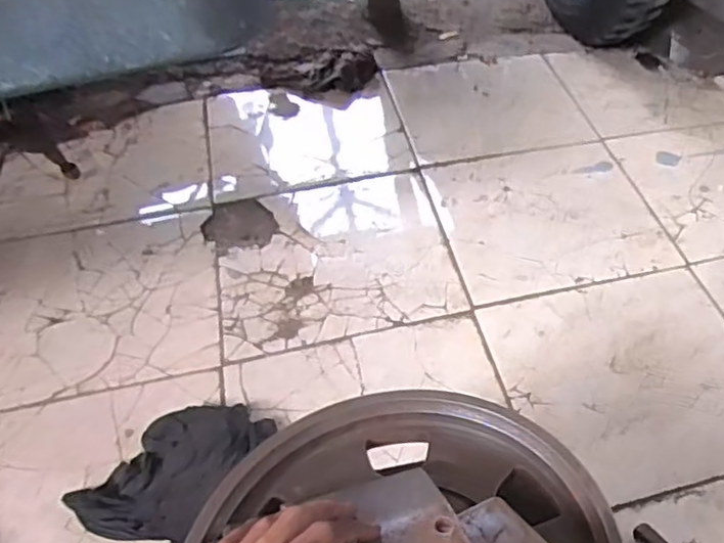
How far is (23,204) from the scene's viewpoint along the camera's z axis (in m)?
1.424

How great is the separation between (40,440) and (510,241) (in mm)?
794

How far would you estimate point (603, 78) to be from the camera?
5.164 ft

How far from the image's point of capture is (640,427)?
0.855 metres

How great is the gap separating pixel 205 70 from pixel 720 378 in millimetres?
1379

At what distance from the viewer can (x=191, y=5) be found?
0.627m

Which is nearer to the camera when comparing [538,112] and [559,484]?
[559,484]

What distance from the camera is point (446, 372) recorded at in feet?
3.221

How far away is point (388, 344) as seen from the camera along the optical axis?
104.0 cm

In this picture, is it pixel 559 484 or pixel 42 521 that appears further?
pixel 42 521

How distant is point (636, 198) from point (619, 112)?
31.5cm

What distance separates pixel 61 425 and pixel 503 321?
66.3cm

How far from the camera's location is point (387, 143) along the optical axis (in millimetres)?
1452

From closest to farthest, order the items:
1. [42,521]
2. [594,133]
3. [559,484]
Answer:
[559,484]
[42,521]
[594,133]

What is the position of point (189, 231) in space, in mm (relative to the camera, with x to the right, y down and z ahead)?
(-305, -63, 1327)

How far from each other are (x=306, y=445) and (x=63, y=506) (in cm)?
51.1

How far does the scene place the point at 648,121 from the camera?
4.682ft

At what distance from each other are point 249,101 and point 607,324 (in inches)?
38.69

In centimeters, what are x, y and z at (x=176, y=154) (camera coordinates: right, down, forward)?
(-36.1, -22.6, 149.7)

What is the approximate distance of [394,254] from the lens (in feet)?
3.923

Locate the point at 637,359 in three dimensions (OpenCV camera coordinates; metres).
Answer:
(0.429, 0.134, 0.941)

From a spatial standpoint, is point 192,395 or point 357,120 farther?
point 357,120

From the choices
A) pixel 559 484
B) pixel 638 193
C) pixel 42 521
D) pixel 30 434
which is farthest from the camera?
pixel 638 193
